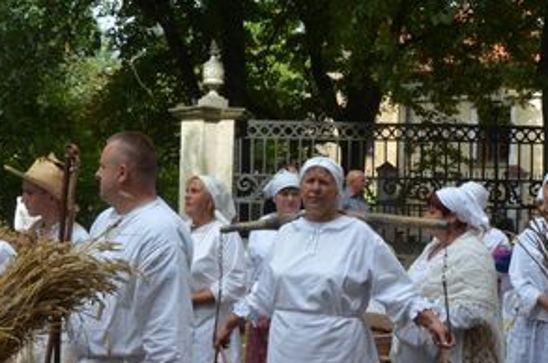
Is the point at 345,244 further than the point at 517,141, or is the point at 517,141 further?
the point at 517,141

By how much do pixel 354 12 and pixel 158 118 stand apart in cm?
788

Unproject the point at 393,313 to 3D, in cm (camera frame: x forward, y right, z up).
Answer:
(541, 62, -69)

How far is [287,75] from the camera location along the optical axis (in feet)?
74.7

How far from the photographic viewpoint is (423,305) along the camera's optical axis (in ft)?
17.6

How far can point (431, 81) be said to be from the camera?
17113 mm

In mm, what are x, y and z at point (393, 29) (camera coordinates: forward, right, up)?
(16755, 1881, 2391)

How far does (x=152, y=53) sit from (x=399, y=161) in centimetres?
784

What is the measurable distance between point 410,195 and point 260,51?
8.63 m

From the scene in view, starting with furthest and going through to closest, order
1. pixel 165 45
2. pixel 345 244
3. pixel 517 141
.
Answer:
pixel 165 45, pixel 517 141, pixel 345 244

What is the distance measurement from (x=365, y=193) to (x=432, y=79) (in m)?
4.61

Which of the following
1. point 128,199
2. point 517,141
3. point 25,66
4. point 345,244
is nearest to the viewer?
point 128,199

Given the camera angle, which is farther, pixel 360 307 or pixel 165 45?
pixel 165 45

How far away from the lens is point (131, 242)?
425 centimetres

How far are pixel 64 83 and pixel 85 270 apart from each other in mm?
16939

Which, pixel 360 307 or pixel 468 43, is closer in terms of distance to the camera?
pixel 360 307

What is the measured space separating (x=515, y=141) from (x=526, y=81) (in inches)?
30.9

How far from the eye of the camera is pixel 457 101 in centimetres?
1765

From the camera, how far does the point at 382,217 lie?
598 centimetres

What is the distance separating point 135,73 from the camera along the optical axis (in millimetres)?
20246

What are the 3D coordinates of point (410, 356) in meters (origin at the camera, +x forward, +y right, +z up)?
(5.96, 0.79, -1.01)

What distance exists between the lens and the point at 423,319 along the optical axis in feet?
17.5

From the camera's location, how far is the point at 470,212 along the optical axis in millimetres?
5818
